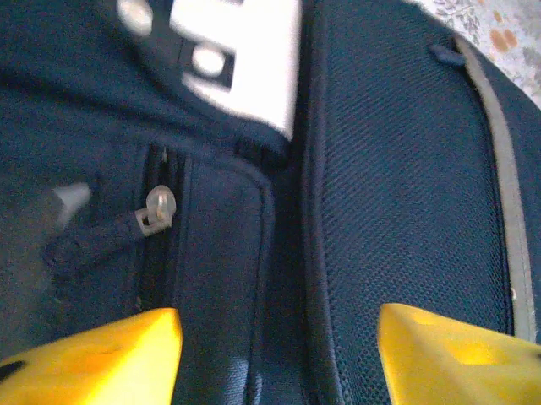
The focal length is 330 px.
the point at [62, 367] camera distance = 0.06 meters
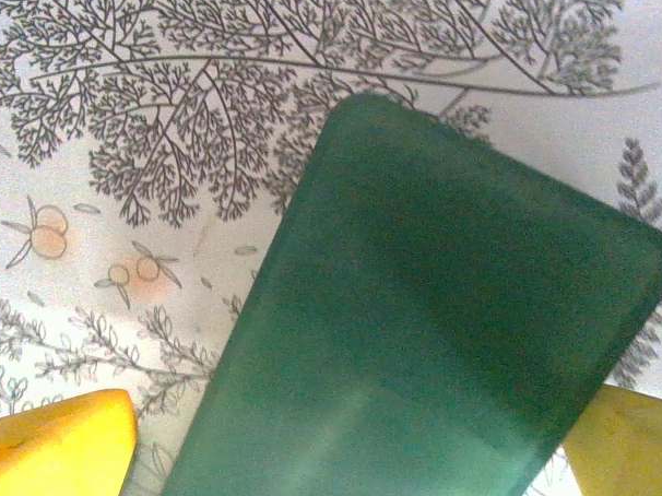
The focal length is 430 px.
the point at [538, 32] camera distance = 0.09 meters
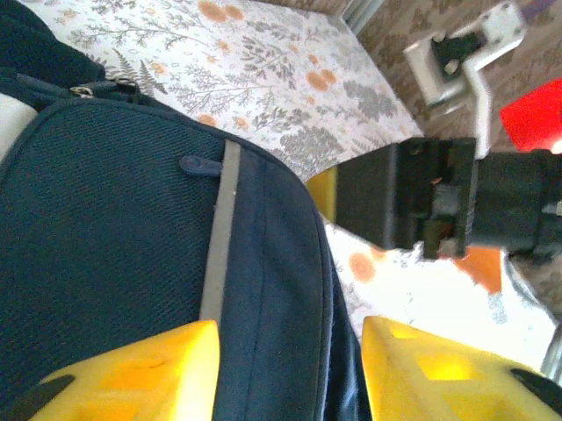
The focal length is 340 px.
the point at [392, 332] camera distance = 0.08 meters
